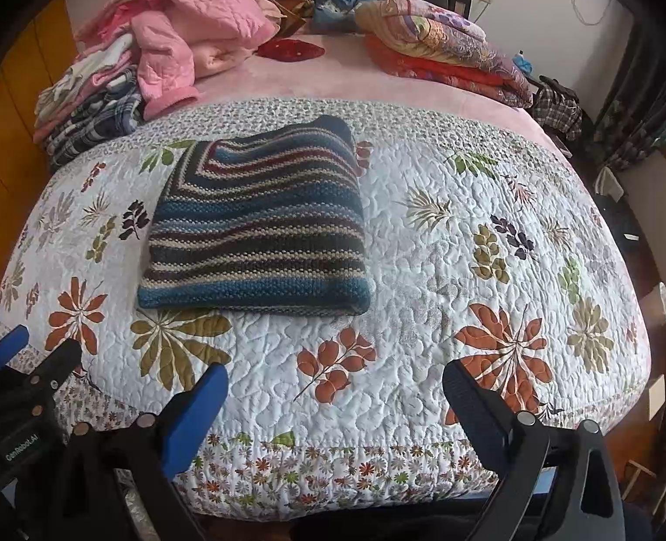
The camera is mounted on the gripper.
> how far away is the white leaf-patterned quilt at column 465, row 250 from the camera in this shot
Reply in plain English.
12.4 inches or so.
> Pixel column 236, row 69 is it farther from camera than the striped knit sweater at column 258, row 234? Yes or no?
Yes
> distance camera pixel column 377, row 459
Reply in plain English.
About 7.5 inches from the camera.
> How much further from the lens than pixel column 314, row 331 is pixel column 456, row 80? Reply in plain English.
I'd say 13.3 inches.
